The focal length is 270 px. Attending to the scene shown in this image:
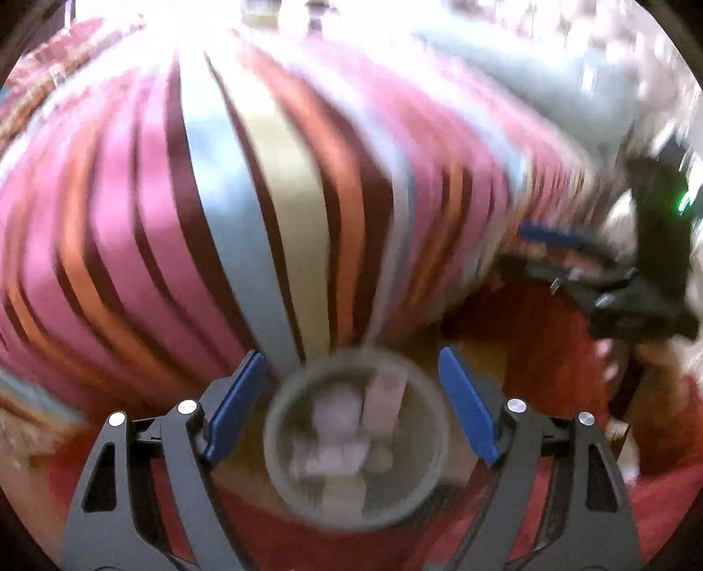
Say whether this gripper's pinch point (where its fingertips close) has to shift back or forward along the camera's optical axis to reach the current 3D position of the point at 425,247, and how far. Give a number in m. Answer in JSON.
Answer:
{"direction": "forward", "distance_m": 0.092}

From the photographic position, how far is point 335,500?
0.286 meters

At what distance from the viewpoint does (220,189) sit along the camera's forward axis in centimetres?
12.2

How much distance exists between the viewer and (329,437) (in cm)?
32.6

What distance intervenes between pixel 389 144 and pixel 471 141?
10.8 cm

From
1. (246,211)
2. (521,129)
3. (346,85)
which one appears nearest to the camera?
(246,211)

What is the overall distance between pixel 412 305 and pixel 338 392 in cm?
15.3

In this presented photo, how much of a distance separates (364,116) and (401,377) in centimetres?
31.0

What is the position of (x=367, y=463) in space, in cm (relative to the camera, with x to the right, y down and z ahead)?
(2.5, 26.2, 33.6)

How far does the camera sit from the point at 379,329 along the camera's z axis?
1.086 feet

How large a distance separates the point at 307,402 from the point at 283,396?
1.93 inches

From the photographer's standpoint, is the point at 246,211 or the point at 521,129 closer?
the point at 246,211

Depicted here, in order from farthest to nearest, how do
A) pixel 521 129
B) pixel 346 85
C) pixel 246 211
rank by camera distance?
pixel 521 129 > pixel 346 85 > pixel 246 211

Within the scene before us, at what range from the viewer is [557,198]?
1.024 ft

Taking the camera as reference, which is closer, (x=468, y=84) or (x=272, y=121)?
(x=272, y=121)

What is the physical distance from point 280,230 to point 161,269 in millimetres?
70

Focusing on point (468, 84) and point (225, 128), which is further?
point (468, 84)

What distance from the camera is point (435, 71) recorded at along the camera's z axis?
35.8 cm

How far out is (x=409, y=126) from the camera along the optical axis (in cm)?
18.8

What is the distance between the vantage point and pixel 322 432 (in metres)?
0.325

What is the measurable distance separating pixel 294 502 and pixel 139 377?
0.745ft

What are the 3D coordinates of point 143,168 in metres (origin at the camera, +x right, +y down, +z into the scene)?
(-0.124, -0.071, 0.115)

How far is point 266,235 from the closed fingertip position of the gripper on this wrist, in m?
0.078

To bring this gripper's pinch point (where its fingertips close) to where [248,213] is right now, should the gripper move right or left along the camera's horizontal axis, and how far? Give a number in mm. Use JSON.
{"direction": "left", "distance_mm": 53}

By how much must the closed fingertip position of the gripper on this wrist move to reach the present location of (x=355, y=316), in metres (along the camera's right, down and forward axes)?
(0.005, -0.005, 0.132)

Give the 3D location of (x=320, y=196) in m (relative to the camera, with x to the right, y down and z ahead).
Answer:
(-0.017, -0.050, 0.143)

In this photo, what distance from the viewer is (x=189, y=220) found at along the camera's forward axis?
11.5 cm
